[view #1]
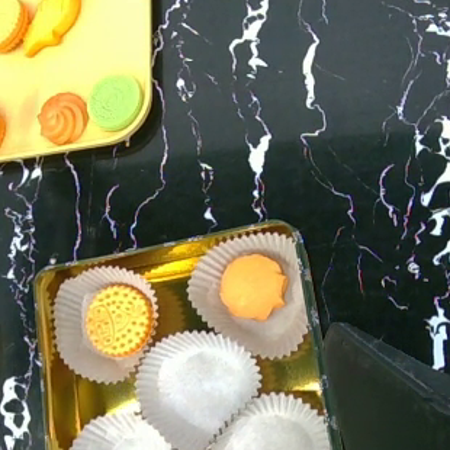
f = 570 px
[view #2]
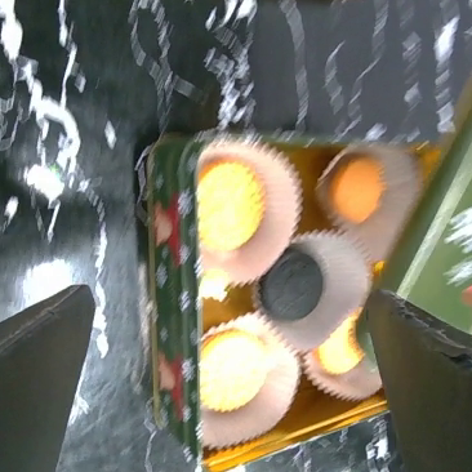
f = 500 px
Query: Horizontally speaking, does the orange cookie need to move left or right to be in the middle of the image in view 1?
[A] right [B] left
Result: A
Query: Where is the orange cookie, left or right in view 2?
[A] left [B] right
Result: B
